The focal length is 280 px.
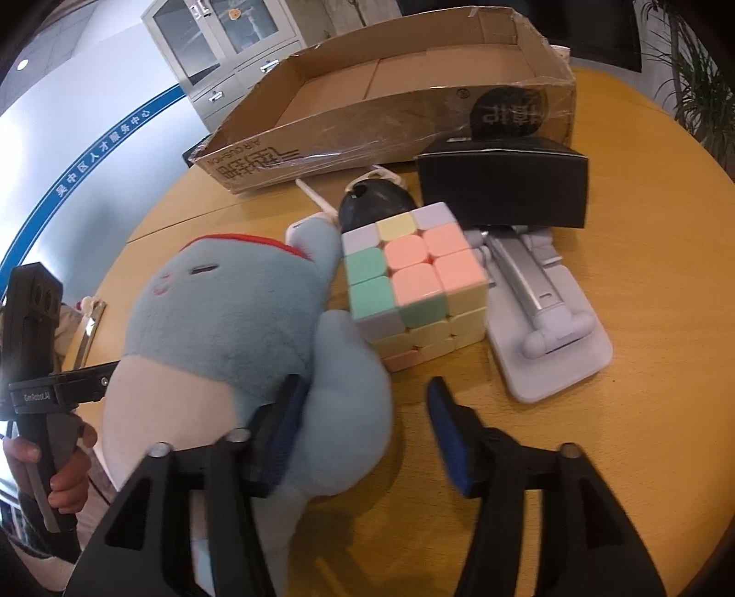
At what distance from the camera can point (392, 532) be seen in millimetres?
142

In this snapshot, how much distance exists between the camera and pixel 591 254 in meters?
0.194

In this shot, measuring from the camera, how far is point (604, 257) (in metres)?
0.186

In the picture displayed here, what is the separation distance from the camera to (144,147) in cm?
129.8

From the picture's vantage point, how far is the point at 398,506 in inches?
5.97
